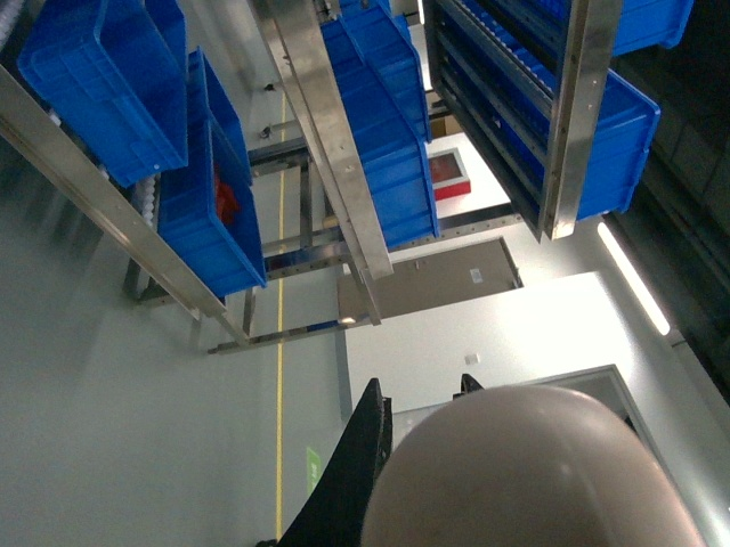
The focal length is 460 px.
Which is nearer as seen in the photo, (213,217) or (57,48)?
(57,48)

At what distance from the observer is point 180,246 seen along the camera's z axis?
1226 mm

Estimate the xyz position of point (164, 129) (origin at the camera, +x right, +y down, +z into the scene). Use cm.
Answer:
(-53.1, -38.9, 115.3)

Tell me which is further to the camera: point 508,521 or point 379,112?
point 379,112

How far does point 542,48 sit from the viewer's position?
110.6 centimetres

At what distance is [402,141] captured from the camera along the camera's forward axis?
3.598 ft

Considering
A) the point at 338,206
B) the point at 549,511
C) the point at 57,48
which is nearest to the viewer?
the point at 549,511

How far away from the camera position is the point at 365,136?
1.141 m

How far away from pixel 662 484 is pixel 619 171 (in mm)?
1345

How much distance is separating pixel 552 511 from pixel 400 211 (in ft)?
3.962

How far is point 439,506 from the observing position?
0.222 ft

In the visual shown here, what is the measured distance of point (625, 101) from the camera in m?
1.116

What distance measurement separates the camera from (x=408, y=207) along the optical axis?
1.242m

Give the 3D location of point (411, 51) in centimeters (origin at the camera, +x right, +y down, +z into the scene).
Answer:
(11.0, -71.0, 140.0)

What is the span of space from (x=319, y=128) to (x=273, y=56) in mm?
173

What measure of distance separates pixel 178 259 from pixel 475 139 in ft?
3.687

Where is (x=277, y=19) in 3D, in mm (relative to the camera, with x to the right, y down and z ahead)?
(-165, -446, 772)

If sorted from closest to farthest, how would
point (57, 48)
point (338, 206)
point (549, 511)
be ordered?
1. point (549, 511)
2. point (57, 48)
3. point (338, 206)

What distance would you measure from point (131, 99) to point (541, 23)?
89.6 cm

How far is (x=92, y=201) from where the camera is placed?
101.8 centimetres

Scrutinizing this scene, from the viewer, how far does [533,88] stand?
1.181 metres

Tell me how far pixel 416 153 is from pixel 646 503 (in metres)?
1.096
